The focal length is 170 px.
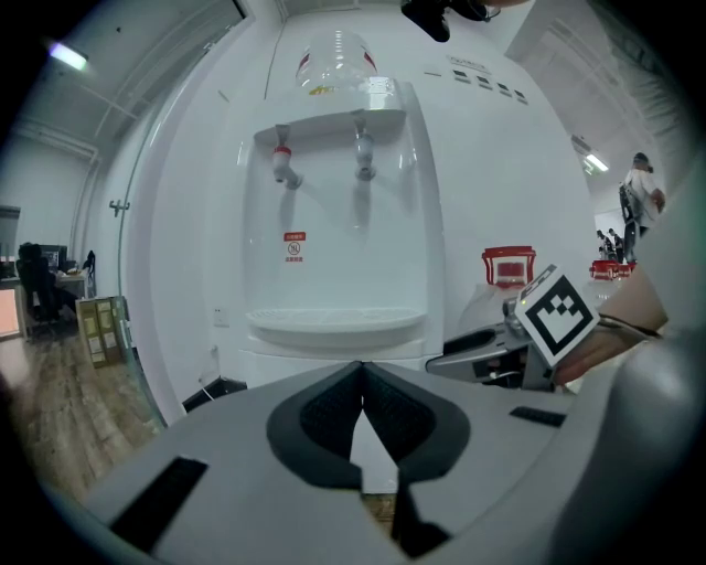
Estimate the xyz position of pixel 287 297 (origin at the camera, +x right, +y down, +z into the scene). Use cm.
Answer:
(-10.2, 2.3, 23.5)

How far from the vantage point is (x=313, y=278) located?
23.2 cm

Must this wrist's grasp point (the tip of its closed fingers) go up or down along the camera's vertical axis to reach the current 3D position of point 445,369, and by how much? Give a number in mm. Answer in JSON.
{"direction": "down", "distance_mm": 50}

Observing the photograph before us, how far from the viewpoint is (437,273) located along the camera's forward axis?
0.196 metres

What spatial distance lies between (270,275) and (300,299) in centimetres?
5.9

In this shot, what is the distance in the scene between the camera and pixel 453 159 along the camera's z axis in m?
0.445

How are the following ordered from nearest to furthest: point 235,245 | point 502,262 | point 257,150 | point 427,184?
point 427,184 < point 257,150 < point 502,262 < point 235,245

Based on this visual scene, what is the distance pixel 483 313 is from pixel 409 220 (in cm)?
36.1

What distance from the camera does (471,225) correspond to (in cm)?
45.2

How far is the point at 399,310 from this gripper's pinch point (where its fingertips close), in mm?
116

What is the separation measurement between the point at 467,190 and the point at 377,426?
63.9cm

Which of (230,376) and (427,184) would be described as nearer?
(427,184)

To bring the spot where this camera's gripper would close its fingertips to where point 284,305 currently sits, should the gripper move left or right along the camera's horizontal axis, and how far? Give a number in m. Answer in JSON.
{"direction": "left", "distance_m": 0.116}

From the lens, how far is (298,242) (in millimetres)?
231

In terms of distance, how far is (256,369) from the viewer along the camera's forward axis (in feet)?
0.714

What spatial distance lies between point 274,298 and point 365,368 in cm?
19.0

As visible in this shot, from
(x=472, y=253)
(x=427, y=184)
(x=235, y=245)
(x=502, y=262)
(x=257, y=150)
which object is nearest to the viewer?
(x=427, y=184)

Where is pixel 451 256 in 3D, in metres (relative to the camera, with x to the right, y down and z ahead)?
(0.287, -0.077, 0.460)

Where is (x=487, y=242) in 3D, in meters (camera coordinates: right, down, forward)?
(0.422, -0.129, 0.452)

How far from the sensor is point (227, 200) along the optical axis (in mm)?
494

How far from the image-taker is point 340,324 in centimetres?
18.2

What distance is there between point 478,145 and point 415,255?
25.47 inches

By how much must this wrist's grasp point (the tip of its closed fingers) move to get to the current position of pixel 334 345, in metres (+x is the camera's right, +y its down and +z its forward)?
(-0.034, 0.024, 0.083)

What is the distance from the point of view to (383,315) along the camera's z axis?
201 mm

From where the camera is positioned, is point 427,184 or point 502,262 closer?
point 427,184

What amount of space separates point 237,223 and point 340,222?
49.7 centimetres

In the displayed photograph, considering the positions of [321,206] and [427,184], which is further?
[321,206]
